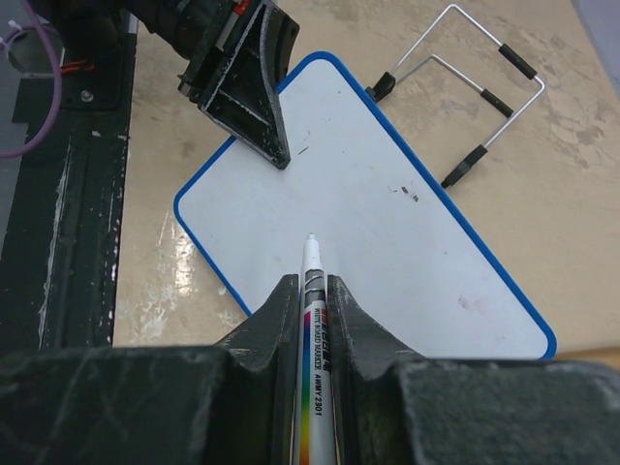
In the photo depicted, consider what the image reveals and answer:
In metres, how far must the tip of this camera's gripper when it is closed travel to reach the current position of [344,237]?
0.158

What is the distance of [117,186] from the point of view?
43.0 cm

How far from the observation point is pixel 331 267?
31.1cm

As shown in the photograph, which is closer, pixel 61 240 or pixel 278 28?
pixel 278 28

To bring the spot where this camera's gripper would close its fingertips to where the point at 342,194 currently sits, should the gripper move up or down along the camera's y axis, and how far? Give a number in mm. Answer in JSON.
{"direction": "up", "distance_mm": 53}

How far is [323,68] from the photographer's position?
0.935ft

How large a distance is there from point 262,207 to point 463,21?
0.501 metres

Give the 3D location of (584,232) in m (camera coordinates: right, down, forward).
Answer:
(0.339, -0.007, 0.478)

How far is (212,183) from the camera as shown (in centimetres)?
34.1

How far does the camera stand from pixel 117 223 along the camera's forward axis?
414 millimetres

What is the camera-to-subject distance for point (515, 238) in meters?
0.464

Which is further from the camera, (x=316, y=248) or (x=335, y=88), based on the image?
(x=335, y=88)

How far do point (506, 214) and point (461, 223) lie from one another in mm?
239

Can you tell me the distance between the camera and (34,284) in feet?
1.235

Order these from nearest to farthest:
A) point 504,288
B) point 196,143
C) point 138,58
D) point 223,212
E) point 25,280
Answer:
point 504,288, point 223,212, point 25,280, point 196,143, point 138,58

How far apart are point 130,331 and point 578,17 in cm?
82.2

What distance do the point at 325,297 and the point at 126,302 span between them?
0.320 meters

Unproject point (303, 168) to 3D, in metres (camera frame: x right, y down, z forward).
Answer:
(-0.011, -0.057, 0.307)

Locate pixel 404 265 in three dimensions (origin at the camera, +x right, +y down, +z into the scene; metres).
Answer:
(0.067, 0.021, 0.293)

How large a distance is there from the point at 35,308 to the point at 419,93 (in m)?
0.526

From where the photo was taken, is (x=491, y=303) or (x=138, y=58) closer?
(x=491, y=303)

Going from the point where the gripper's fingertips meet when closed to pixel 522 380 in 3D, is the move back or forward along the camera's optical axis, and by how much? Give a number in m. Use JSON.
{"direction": "back", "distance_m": 0.115}

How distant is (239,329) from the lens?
0.090 metres

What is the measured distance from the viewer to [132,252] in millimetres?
406

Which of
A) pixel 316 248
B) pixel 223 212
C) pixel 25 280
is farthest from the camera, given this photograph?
pixel 25 280

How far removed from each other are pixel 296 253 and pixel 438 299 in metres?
0.119

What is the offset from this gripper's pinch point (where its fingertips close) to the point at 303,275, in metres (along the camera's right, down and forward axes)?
(-0.004, -0.003, 0.005)
